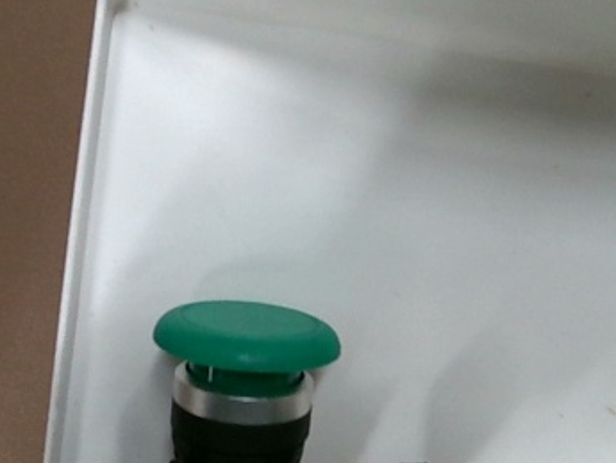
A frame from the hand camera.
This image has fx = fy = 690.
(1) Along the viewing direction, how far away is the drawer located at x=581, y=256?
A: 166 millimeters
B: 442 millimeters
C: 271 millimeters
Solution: A
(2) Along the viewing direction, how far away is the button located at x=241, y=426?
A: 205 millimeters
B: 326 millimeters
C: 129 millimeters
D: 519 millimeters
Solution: C
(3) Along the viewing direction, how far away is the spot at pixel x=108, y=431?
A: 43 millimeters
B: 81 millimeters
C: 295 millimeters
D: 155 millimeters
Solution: D
